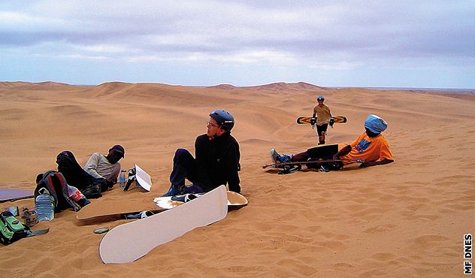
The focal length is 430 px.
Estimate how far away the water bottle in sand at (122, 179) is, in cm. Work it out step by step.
Opposite edges: (123, 169), (120, 187)
Actual size ~ 31.5 cm
Size in pixels = sqrt((123 - 120)**2 + (187 - 169)**2) = 18 px
Depth = focal length * actual size / size in pixels = 430 * 31.5 / 18 = 752.5 cm
